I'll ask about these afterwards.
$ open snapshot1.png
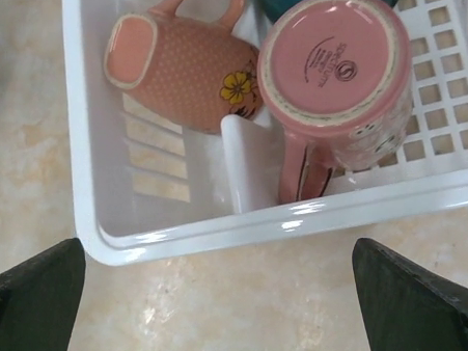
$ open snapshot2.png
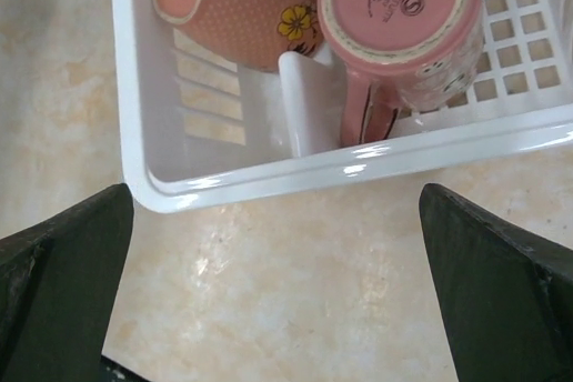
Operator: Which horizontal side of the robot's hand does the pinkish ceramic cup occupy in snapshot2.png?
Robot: Right
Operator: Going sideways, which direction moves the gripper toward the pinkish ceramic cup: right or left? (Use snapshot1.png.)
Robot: Right
